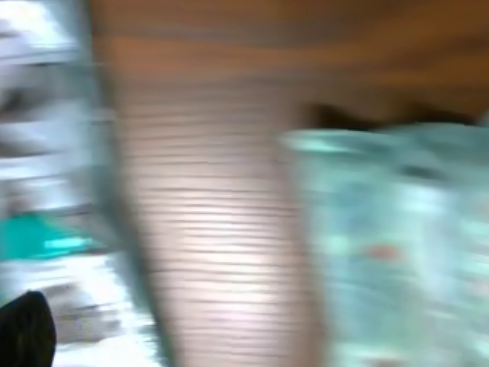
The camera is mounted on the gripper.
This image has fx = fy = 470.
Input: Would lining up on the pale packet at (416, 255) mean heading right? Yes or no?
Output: yes
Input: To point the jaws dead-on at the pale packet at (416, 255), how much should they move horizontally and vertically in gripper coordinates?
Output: right 2.4 inches, down 2.1 inches
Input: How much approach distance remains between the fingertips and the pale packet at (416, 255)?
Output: about 3.7 inches
